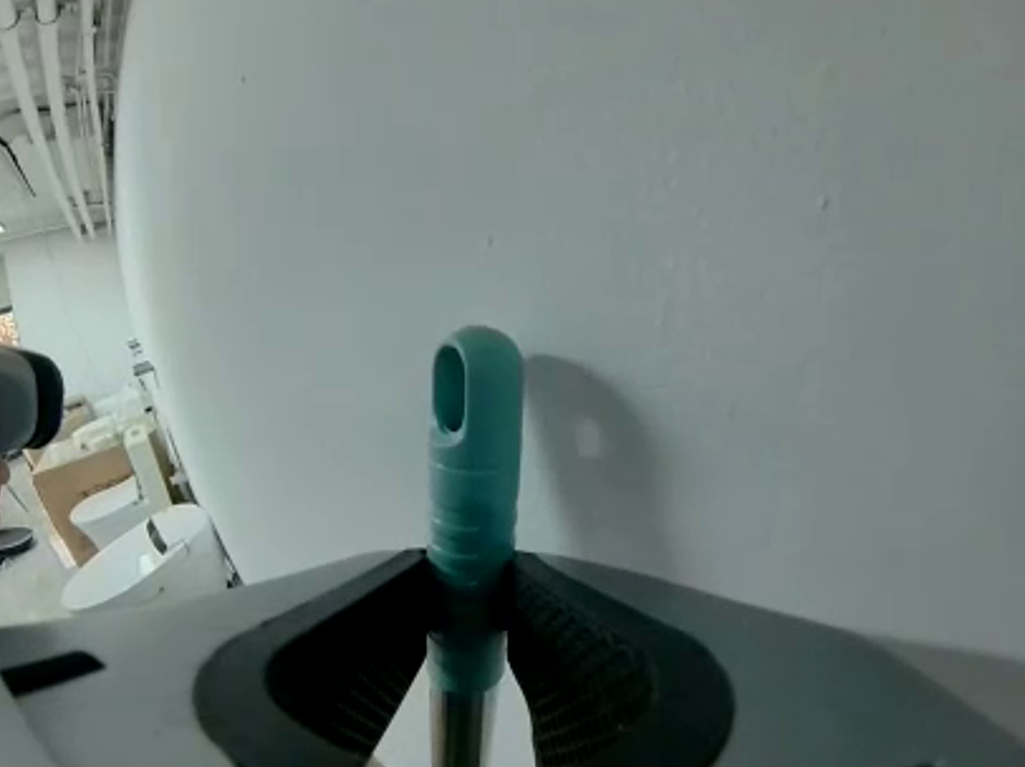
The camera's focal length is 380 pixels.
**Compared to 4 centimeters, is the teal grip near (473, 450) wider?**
No.

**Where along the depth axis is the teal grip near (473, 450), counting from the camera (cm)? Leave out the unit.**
9.4

